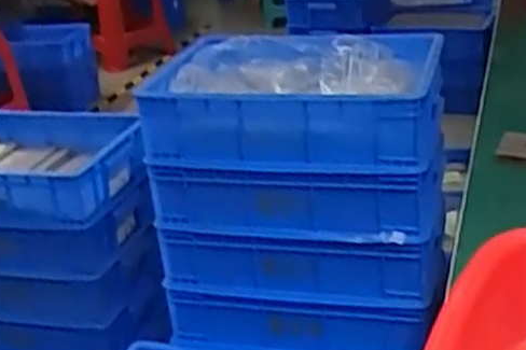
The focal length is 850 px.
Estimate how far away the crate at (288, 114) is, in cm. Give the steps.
Edge pixels: (136, 102), (439, 99)
Actual size ≈ 45.6 cm
Size in the image = √((439 - 136)² + (102 - 99)²) = 303 px
Distance = focal length × actual size / size in the image = 850 × 45.6 / 303 = 127.9 cm
